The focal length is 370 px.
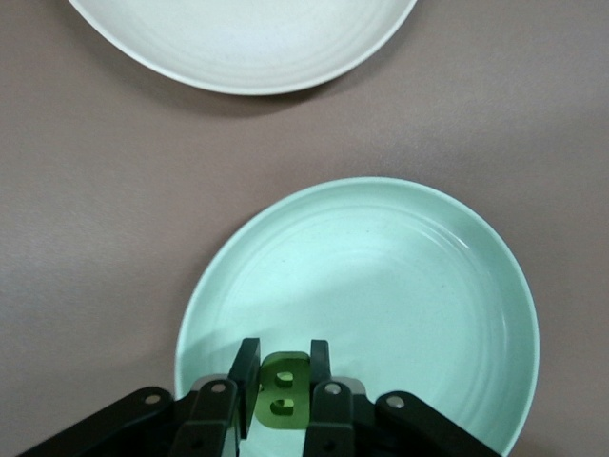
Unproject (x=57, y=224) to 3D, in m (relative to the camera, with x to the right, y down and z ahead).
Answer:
(-0.132, -0.004, 0.193)

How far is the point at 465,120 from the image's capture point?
0.222 meters

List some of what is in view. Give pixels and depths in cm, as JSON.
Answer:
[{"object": "mint green plate", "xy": [408, 285], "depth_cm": 21.8}, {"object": "upright green letter", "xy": [281, 403], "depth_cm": 15.3}]

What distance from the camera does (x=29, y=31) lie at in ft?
0.609

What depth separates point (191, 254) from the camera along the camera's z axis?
0.204 m

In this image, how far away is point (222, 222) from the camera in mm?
205

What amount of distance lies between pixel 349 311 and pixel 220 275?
3.06 inches

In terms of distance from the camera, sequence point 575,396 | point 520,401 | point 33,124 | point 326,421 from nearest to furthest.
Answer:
point 326,421 < point 33,124 < point 520,401 < point 575,396

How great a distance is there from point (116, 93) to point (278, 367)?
0.162 metres

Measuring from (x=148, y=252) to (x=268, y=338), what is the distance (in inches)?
3.20

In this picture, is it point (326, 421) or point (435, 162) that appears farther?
point (435, 162)

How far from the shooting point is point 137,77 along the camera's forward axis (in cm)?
19.4

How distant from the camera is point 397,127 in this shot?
216 mm

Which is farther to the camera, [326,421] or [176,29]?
[176,29]

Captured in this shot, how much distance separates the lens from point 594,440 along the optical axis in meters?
0.249

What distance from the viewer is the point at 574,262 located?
9.40 inches

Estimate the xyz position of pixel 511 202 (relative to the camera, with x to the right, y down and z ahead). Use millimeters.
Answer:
(128, -19, 230)

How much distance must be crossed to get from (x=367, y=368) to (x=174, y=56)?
0.655 ft
